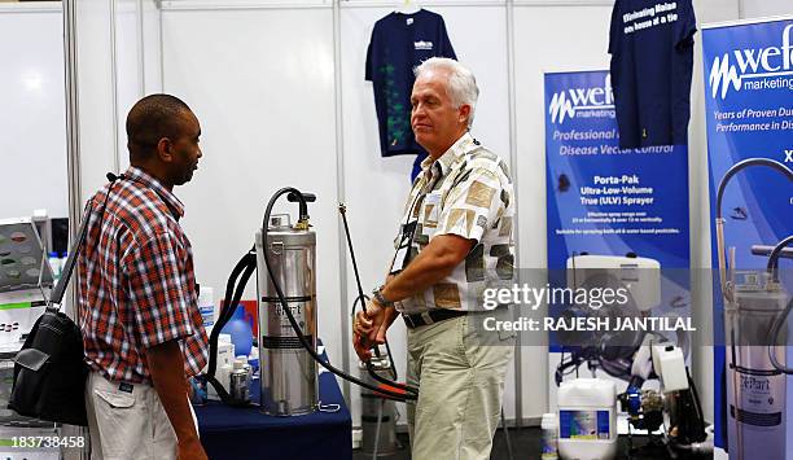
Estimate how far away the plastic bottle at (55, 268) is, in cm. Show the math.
Edge pixels: (54, 251), (54, 281)
Real size ≈ 13.5 cm
Apparent size = 281 - 251 = 30 px
Focal length ≈ 860 px
Distance from the camera = focal length * real size / apparent size = 860 * 13.5 / 30 = 387.0 cm
